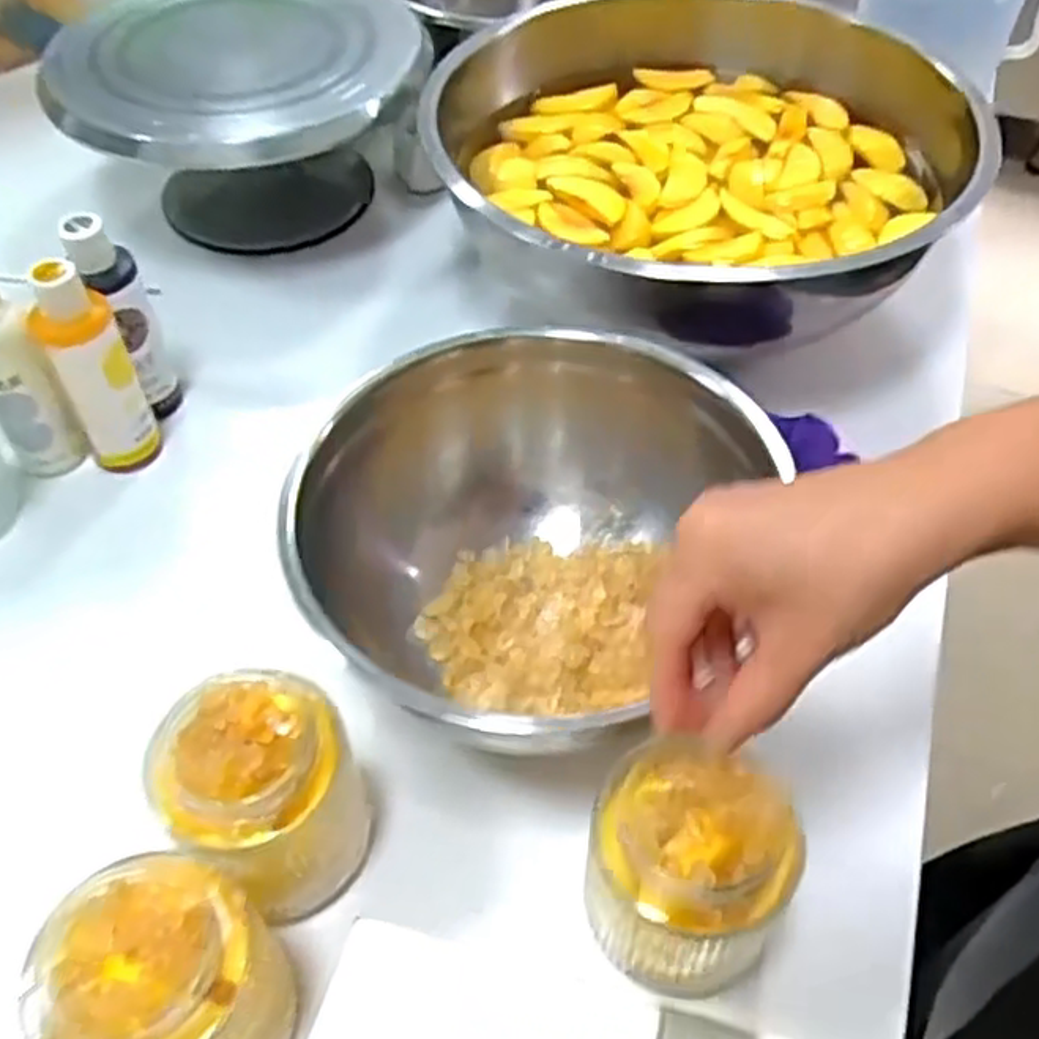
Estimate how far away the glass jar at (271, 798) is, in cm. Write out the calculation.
Edge pixels: (171, 707), (360, 870)
True size ≈ 11.5 cm
Size in pixels = √((360 − 171)² + (870 − 707)²) = 250 px
Focal length ≈ 980 px
Distance = focal length × true size ÷ size in pixels = 980 × 11.5 ÷ 250 = 45.1 cm
